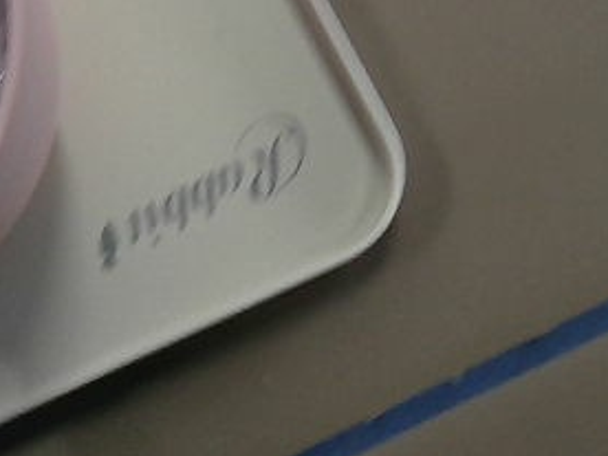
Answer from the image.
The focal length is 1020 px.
Q: camera to the pink ice bowl at pixel [1, 153] distance pls
Roughly is fine. Answer in a sentence.
A: The camera sees the pink ice bowl at pixel [1, 153] at a depth of 11 inches.
Q: What distance separates the tray at pixel [199, 56] from the camera? Roughly is fine. Answer in a sentence.
A: The camera's distance to the tray at pixel [199, 56] comes out to 15 inches.
Q: Let me know the depth of pixel [133, 386]. Roughly is fine. Answer in a sentence.
A: In camera coordinates, pixel [133, 386] has a depth of 15 inches.
